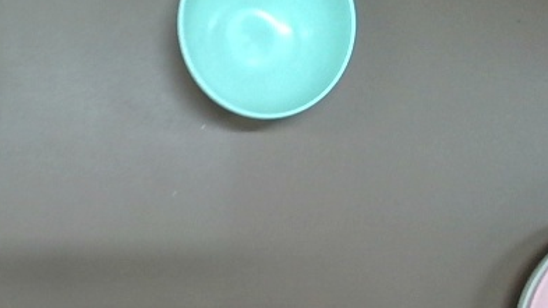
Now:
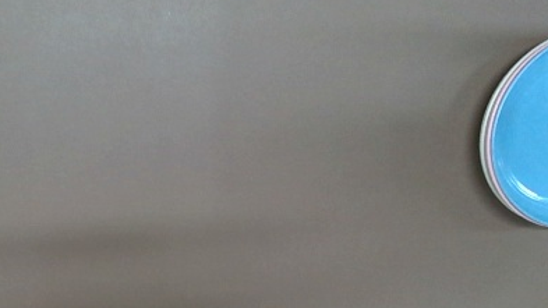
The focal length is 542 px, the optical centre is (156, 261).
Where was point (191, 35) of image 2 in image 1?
[199, 216]
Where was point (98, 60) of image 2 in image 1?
[92, 240]
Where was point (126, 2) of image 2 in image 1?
[126, 178]
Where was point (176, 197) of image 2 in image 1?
out of view
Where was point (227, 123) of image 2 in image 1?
out of view
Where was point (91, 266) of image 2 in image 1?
out of view
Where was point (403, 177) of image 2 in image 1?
out of view
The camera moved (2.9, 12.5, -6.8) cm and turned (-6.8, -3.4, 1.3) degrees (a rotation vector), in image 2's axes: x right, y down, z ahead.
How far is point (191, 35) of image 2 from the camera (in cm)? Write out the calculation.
Match in image 1: (199, 216)
Lens distortion: small
Without the rotation = (199, 216) rotated by (6.8, 3.4, -1.3) degrees = (231, 148)
Disparity in y = 148 - 35 = 113 px
Pixels from centre = 148 - 261 = -113 px
Depth = (focal length × move down - pixels from centre × move ahead) / disparity = (542 × 12.5 - (-113) × (-6.8)) / 113 = (6775 - 768.4) / 113 = 6006.6 / 113 = 53.2 cm
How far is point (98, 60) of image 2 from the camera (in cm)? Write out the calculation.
Match in image 1: (92, 240)
Lens distortion: small
Without the rotation = (92, 240) rotated by (6.8, 3.4, -1.3) degrees = (123, 176)
Disparity in y = 176 - 60 = 116 px
Pixels from centre = 176 - 261 = -85 px
Depth = (focal length × move down - pixels from centre × move ahead) / disparity = (542 × 12.5 - (-85) × (-6.8)) / 116 = (6775 - 578) / 116 = 6197 / 116 = 53.4 cm
